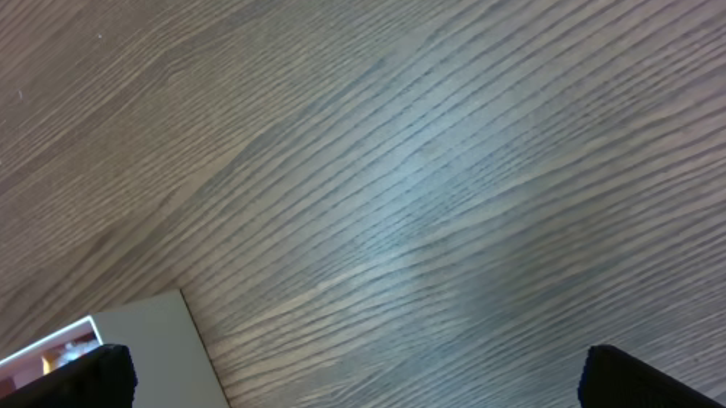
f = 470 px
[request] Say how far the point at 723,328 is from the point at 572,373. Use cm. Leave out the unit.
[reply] 9.0
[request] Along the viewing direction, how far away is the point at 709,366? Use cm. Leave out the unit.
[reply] 28.8
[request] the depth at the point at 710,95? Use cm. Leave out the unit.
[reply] 28.7
